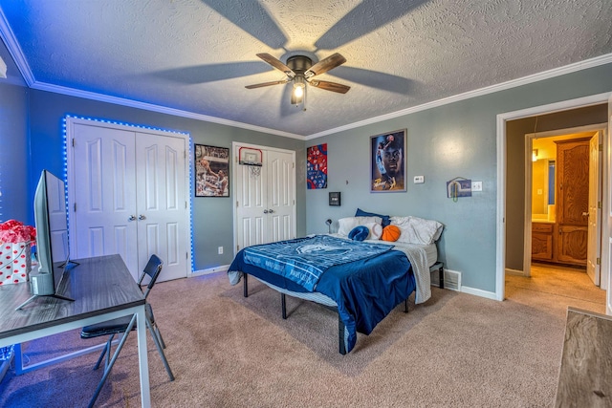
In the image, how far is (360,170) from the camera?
4.54 m

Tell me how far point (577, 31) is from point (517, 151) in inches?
98.3

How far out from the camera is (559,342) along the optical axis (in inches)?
83.7

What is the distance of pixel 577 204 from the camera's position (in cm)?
427

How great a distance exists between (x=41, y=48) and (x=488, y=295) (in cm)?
522

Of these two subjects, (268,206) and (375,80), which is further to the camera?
(268,206)

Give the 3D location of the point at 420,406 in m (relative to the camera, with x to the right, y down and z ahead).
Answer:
(0.68, 1.20, 1.52)

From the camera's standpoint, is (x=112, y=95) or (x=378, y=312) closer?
(x=378, y=312)

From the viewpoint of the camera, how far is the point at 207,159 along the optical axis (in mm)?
4156

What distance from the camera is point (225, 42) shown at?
216 centimetres

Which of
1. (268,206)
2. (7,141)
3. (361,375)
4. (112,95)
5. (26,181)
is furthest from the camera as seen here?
(268,206)

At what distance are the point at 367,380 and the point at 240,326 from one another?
129cm

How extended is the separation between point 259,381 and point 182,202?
298 centimetres

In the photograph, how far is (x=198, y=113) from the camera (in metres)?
3.97

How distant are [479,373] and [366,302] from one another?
87cm

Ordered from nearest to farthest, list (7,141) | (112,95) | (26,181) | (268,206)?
1. (7,141)
2. (26,181)
3. (112,95)
4. (268,206)

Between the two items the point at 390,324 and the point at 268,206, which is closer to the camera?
the point at 390,324

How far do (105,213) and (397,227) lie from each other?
155 inches

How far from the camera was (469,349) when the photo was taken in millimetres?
2068

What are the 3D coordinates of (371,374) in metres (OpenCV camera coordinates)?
(0.46, 1.19, 1.80)

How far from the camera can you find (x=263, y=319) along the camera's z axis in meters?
2.61

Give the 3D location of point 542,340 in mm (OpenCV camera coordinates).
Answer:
(2003, 1157, 2170)

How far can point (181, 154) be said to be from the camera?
3.91 metres
